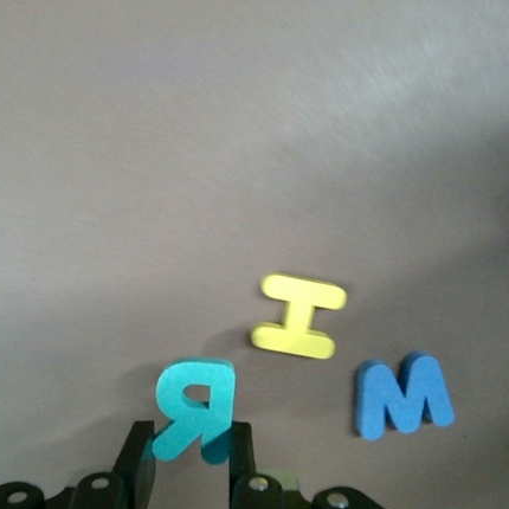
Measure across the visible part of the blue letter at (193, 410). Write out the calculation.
Real span ≈ 2.8 cm
Edge pixels: (191, 443), (198, 359)
Span in the image = √((198 - 191)² + (443 - 359)²) = 84 px
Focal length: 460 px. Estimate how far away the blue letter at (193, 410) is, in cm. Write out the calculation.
Distance = focal length × real span / span in the image = 460 × 2.8 / 84 = 15.3 cm
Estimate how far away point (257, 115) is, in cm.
17.6
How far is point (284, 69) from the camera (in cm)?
17.4
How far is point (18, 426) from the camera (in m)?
0.189
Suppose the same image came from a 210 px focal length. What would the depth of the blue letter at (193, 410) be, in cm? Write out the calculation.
Distance = focal length × real span / span in the image = 210 × 2.8 / 84 = 7.0 cm
